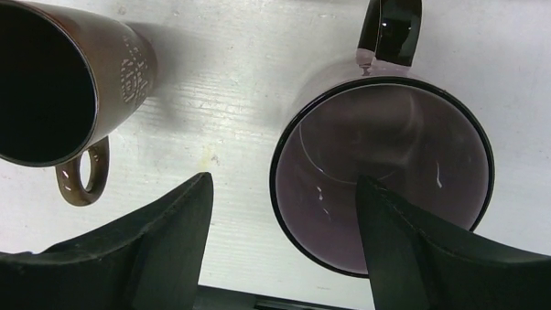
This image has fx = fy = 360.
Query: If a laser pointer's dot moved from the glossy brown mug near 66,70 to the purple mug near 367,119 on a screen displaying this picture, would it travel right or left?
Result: right
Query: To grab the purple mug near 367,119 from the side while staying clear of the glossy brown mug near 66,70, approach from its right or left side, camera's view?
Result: right
